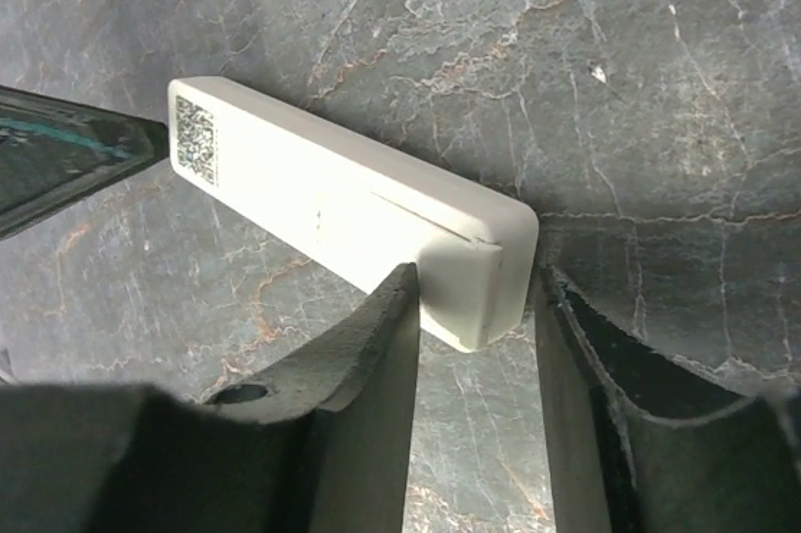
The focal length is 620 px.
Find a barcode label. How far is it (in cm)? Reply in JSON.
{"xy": [193, 117], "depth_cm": 20.9}
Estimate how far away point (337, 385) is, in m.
0.08
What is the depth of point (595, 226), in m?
0.14
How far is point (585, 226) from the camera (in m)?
0.14
